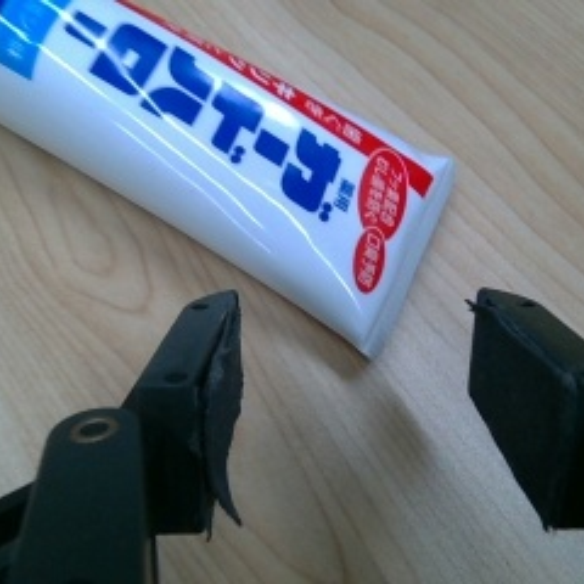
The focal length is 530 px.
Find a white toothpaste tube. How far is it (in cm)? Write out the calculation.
Pixel: (276, 176)
Endpoints: (106, 184), (196, 40)
Span in the image = √((196 - 106)² + (184 - 40)²) = 170 px
Physical span ≈ 4.1 cm
Distance = focal length · physical span / span in the image = 530 · 4.1 / 170 = 12.8 cm
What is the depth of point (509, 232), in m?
0.15
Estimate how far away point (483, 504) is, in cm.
11.9
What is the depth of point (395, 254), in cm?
12.6
